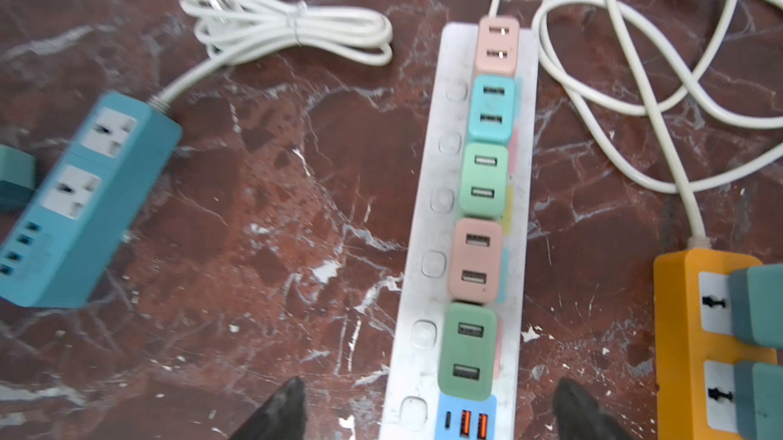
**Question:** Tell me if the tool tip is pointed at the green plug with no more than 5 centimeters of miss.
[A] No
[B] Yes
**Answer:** B

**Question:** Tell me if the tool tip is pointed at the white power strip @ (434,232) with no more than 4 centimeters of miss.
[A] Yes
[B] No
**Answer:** A

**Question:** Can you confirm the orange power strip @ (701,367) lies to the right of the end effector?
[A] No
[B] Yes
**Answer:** B

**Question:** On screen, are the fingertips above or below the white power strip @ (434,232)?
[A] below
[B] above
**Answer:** A

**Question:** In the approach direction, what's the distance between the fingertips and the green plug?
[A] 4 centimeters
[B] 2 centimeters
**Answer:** A

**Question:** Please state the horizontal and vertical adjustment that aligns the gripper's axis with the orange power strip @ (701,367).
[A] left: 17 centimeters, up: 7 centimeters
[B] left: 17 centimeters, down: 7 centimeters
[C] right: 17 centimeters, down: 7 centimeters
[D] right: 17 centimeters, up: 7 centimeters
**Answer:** C

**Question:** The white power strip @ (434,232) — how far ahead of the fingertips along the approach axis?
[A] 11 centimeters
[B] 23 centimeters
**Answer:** A

